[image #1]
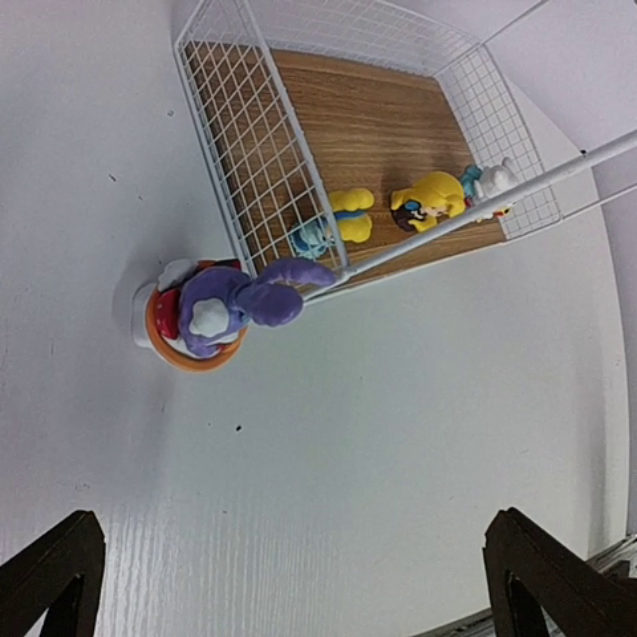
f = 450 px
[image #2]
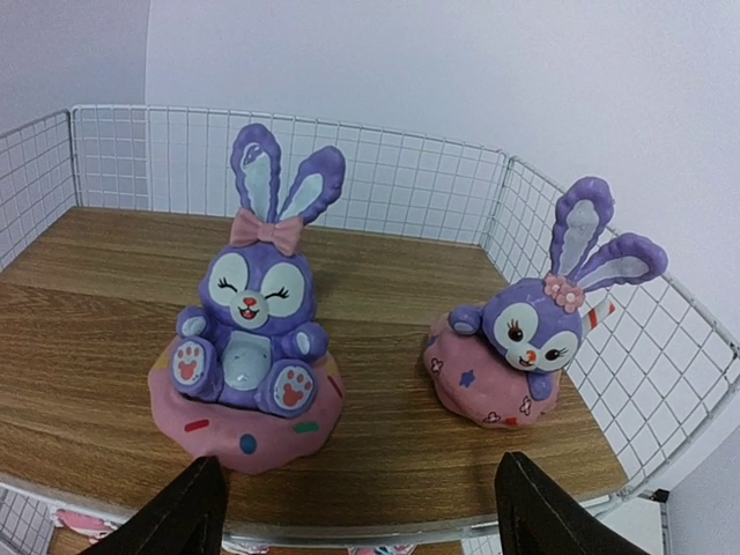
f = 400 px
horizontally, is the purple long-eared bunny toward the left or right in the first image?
left
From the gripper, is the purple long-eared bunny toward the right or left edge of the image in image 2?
left
